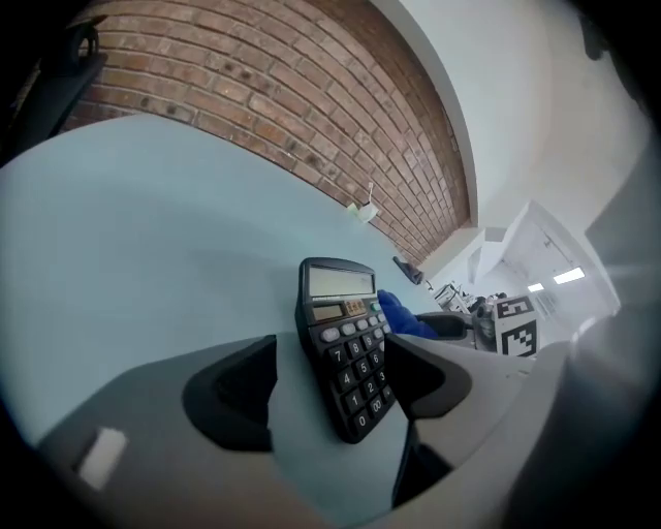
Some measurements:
the surface at (x=422, y=226) depth from viewpoint: 1074 millimeters
the calculator near (x=347, y=346) depth from viewpoint: 115 millimeters
the surface at (x=436, y=323) depth from viewpoint: 235 millimeters
